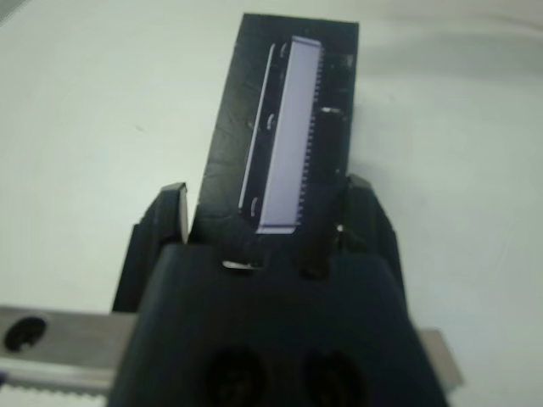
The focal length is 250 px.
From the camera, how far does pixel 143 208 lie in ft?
0.626

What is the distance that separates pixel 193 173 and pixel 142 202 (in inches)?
1.76

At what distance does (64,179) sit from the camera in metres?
0.216

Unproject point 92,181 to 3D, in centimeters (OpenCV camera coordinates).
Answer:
(-13.9, -2.0, 21.1)

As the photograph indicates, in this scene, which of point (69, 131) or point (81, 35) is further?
point (81, 35)

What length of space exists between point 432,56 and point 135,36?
32.7 centimetres

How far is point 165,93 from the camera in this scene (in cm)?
24.8

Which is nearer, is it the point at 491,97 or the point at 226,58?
the point at 491,97

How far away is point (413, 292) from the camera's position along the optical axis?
0.457ft

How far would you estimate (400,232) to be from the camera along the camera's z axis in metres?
0.155

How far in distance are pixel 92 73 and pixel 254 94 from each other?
0.272m

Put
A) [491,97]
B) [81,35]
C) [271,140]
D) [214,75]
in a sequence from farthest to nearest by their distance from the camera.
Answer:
[81,35], [214,75], [491,97], [271,140]

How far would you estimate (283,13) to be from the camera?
0.922 feet

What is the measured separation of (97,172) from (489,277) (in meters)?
0.284

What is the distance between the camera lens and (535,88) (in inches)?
7.33

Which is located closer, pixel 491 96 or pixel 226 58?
pixel 491 96

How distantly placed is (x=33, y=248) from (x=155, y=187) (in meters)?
0.102

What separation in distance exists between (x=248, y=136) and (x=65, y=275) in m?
0.167

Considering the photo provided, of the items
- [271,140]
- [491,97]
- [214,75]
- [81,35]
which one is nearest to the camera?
[271,140]

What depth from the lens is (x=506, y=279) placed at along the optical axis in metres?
0.135

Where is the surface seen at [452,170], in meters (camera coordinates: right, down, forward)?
(0.132, -0.023, 0.168)

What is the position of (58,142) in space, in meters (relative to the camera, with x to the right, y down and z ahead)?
(-0.190, -0.059, 0.239)

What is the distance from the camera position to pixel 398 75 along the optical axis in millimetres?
213
